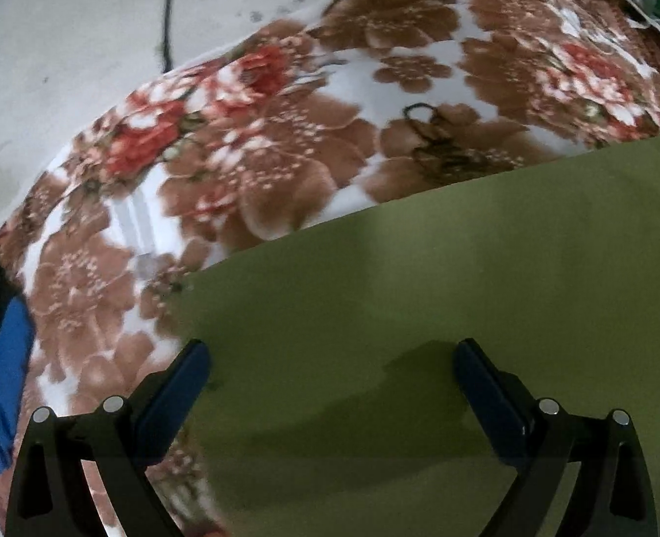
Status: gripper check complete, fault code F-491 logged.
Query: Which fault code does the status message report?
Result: F-491
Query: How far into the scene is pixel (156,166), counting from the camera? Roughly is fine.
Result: about 11 inches
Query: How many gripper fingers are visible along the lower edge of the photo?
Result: Two gripper fingers are visible.
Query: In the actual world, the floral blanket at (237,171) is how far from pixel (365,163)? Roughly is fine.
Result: about 5 inches
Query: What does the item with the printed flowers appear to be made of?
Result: It appears to be made of fabric.
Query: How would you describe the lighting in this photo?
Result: Rather dim, with soft shadows.
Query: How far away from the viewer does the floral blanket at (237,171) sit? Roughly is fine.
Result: about 10 inches
